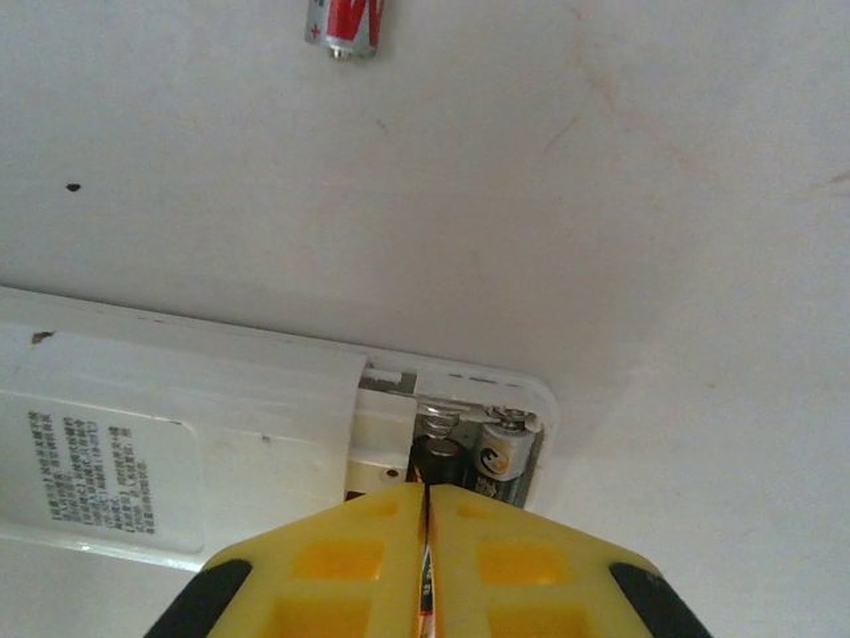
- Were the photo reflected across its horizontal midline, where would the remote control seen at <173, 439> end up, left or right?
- left
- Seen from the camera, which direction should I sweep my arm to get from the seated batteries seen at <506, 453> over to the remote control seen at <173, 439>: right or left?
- left
